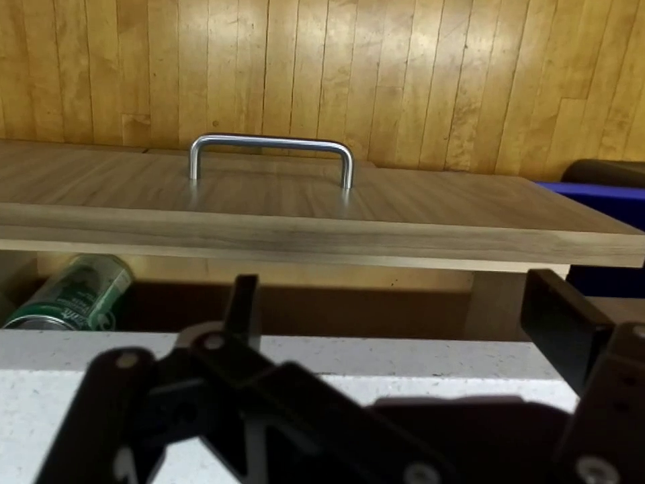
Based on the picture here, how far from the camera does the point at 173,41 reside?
3.133 feet

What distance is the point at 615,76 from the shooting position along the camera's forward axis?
1.064m

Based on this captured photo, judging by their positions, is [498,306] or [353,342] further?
[498,306]

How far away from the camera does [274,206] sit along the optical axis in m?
0.276

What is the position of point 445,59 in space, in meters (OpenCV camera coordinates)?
(0.250, -0.374, 1.024)

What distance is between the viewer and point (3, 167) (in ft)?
0.989

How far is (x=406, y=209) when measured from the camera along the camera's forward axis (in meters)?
0.303

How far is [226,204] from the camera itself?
0.884ft

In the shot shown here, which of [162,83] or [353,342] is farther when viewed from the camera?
[162,83]

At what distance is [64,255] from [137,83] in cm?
71.9

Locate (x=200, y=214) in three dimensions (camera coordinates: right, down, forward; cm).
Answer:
(-6.3, -1.5, 25.3)

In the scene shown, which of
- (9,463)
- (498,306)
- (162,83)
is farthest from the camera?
(162,83)

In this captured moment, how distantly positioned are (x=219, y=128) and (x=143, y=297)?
713 millimetres

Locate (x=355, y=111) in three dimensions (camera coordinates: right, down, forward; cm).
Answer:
(6.7, -27.4, 104.0)

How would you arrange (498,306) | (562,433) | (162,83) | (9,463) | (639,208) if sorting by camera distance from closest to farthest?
(562,433) → (9,463) → (498,306) → (639,208) → (162,83)

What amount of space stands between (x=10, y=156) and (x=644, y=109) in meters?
1.205

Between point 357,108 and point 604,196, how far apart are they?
1.773ft

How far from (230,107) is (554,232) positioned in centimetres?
83.5

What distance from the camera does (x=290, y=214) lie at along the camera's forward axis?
26.4 centimetres

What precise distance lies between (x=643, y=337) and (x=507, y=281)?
23.7 centimetres

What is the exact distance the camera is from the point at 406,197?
1.076ft

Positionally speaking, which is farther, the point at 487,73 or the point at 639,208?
the point at 487,73

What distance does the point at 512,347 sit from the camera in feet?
0.927
